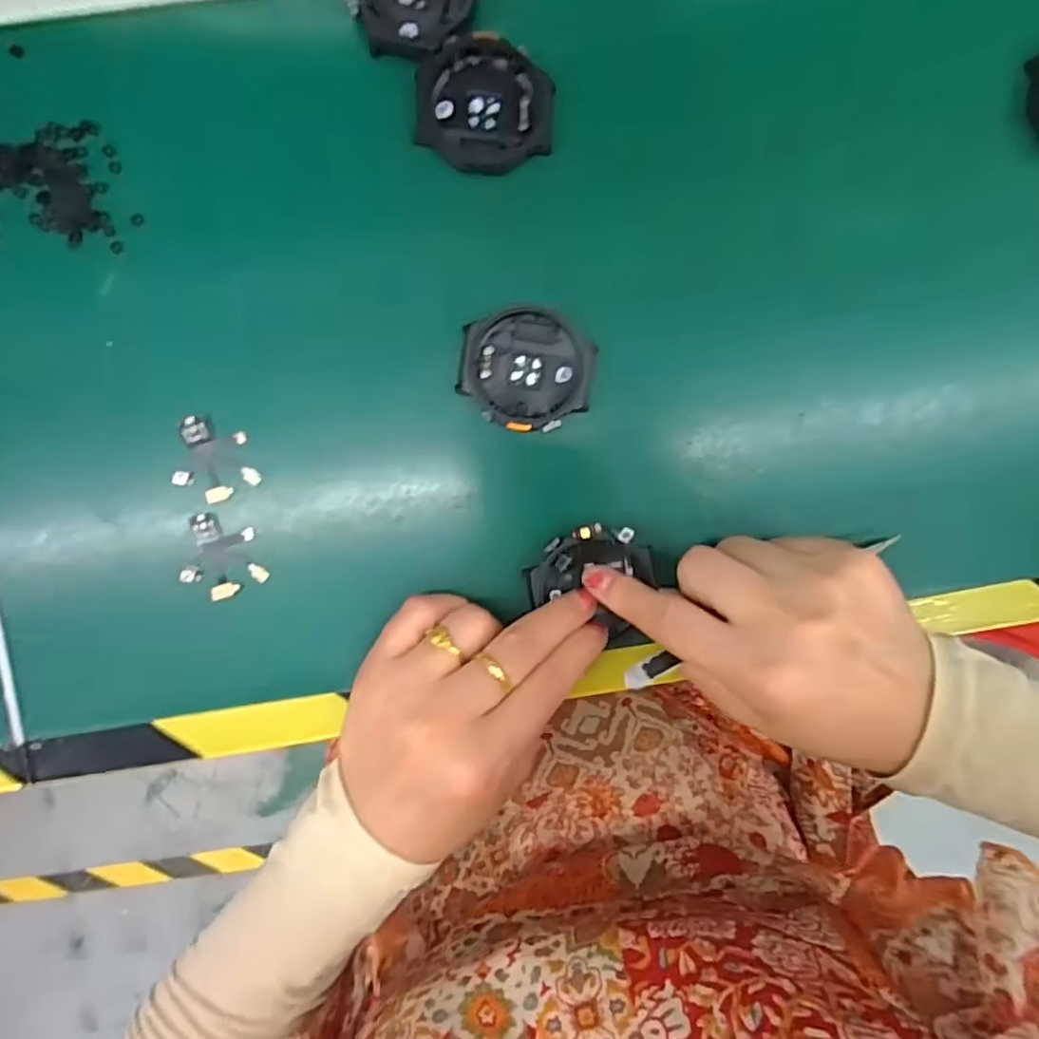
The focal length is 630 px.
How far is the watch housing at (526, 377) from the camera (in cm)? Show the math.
Opposite edges: (459, 368), (595, 368)
Physical span ~ 5.6 cm
Span in the image = 595 - 459 = 136 px
Depth = focal length * physical span / span in the image = 630 * 5.6 / 136 = 25.9 cm
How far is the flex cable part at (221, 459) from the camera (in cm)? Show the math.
Opposite edges: (170, 479), (262, 478)
Physical span ~ 3.7 cm
Span in the image = sqrt((262 - 170)**2 + (479 - 478)**2) = 92 px
Depth = focal length * physical span / span in the image = 630 * 3.7 / 92 = 25.3 cm
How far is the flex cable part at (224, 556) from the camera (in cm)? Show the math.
Opposite edges: (178, 574), (270, 573)
Physical span ~ 3.7 cm
Span in the image = sqrt((270 - 178)**2 + (574 - 573)**2) = 92 px
Depth = focal length * physical span / span in the image = 630 * 3.7 / 92 = 25.3 cm
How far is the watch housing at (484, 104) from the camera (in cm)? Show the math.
Opposite edges: (481, 32), (481, 175)
Physical span ~ 5.7 cm
Span in the image = 175 - 32 = 143 px
Depth = focal length * physical span / span in the image = 630 * 5.7 / 143 = 25.1 cm
